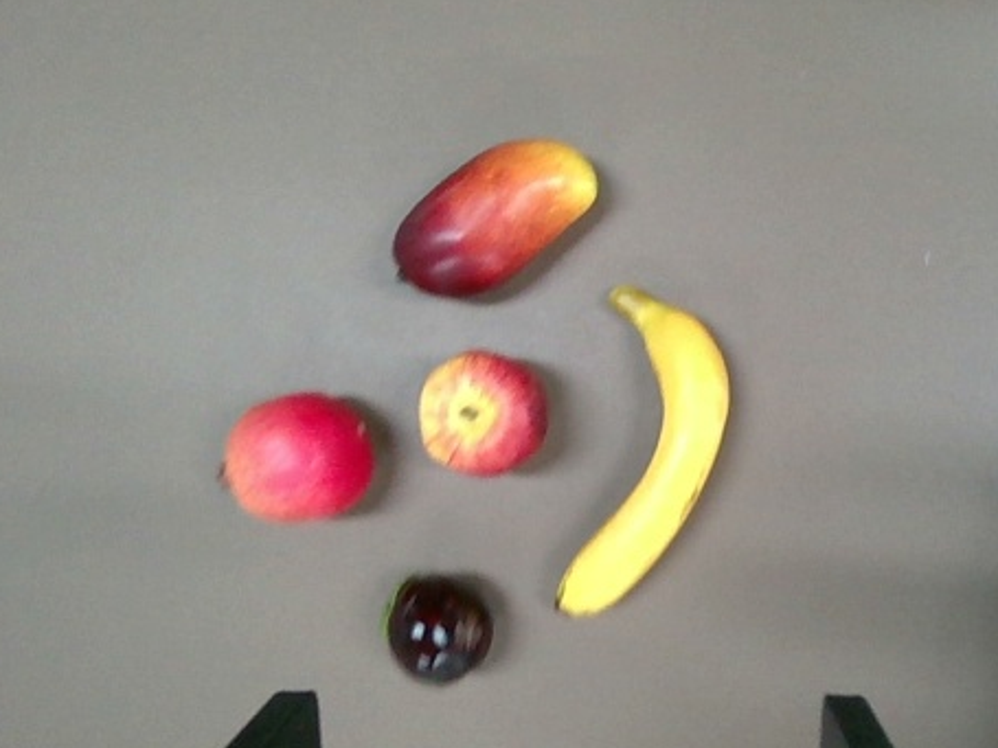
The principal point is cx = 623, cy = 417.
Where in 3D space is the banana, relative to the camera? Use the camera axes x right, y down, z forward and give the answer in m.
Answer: (0.020, 0.020, 0.475)
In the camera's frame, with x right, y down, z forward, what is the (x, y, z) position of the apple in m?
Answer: (-0.074, -0.001, 0.447)
